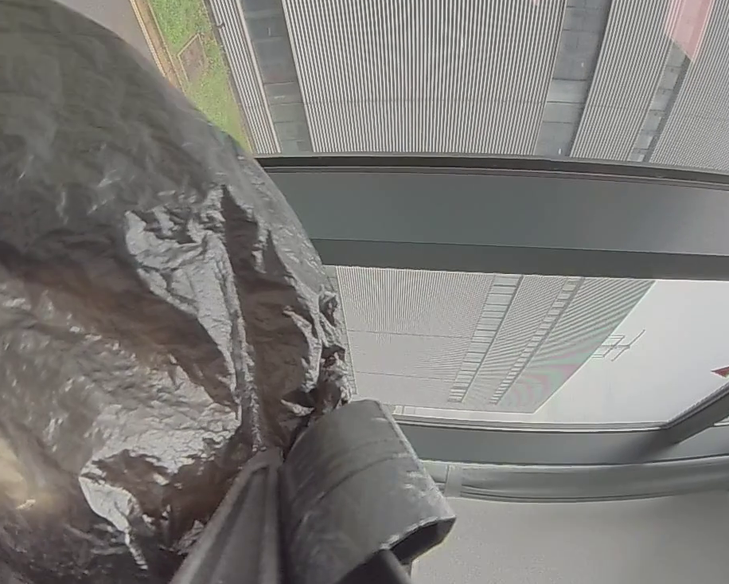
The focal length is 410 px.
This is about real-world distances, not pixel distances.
pixel column 588, row 256–pixel column 345, row 230 distance:
1.1 ft
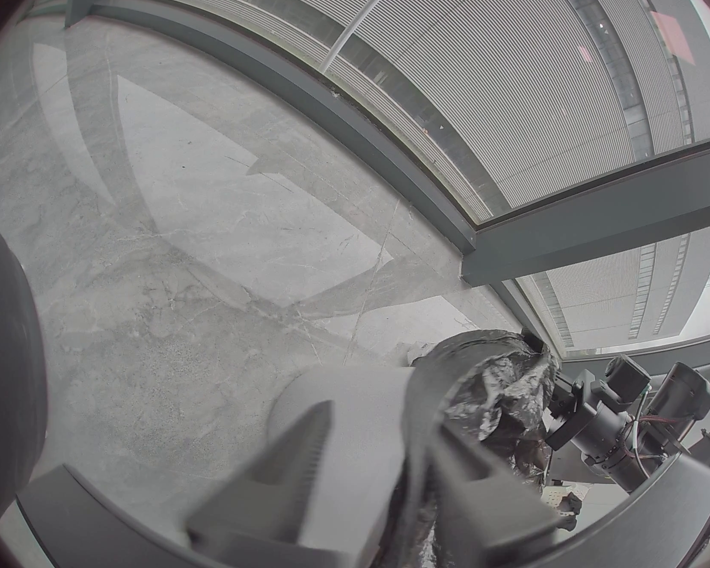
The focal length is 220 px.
pixel column 453, row 270–pixel column 470, row 168 distance:
0.9 ft
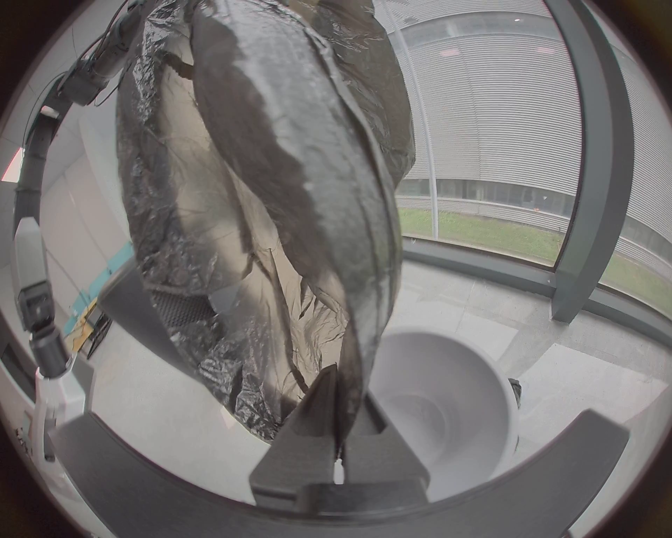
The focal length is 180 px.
pixel column 429, row 158–pixel column 433, row 353 distance:
1.8 ft
